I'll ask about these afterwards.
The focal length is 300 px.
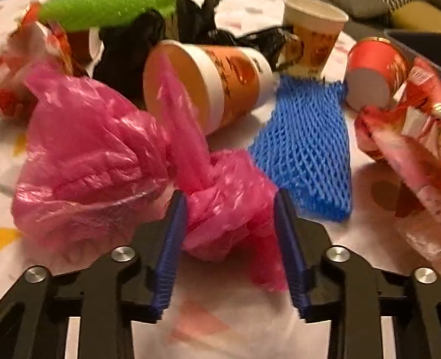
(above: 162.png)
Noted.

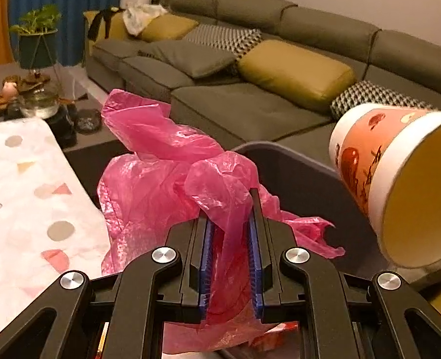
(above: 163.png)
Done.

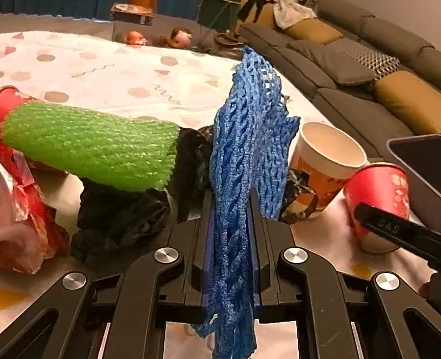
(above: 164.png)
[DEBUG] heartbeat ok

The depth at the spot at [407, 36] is 175 cm.
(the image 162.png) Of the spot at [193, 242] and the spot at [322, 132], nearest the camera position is the spot at [193, 242].
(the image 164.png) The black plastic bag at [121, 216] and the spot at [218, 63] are 50 cm apart.
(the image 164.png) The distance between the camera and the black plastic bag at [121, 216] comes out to 15 cm.
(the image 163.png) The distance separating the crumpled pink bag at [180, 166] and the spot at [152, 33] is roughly 240 cm.
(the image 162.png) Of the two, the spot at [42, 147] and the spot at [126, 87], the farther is the spot at [126, 87].
